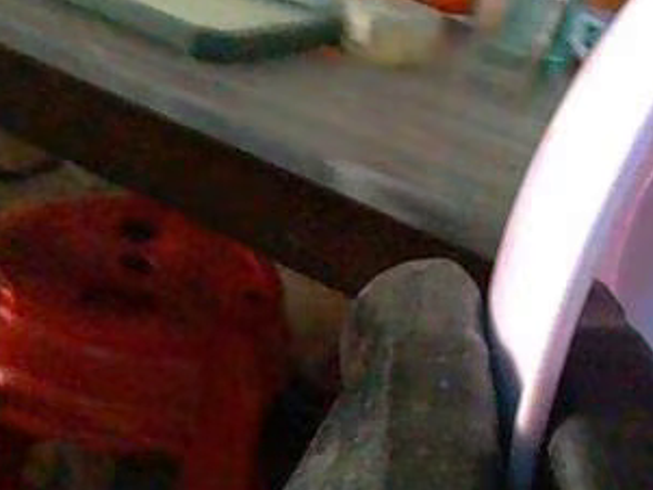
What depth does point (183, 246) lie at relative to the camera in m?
0.926

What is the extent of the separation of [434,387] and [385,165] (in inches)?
17.57

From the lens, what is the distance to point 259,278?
2.966ft

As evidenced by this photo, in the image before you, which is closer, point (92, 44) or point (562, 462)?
point (562, 462)

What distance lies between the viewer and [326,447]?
67 millimetres

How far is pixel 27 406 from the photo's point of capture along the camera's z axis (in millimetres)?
800

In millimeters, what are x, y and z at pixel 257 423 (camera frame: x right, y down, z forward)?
(-67, 174, 862)

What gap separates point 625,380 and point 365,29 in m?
0.681

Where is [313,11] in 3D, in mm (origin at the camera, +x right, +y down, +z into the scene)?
(-10, -198, 748)

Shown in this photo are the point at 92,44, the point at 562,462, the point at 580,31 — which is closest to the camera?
the point at 562,462

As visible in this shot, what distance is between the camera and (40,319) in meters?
0.793

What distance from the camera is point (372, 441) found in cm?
6.2

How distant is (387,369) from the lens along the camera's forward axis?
6.8cm

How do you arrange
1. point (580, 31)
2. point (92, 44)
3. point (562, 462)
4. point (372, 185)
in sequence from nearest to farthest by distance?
point (562, 462), point (372, 185), point (92, 44), point (580, 31)

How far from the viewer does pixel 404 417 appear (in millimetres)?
63

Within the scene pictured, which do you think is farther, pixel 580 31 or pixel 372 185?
pixel 580 31

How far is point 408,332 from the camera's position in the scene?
0.236 ft

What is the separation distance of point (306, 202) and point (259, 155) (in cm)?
3.9

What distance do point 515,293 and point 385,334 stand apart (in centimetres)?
1.2

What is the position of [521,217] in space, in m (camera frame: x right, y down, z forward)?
(0.018, -0.003, 0.082)

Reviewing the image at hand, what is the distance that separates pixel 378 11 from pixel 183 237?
346 mm

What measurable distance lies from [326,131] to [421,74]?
0.791ft
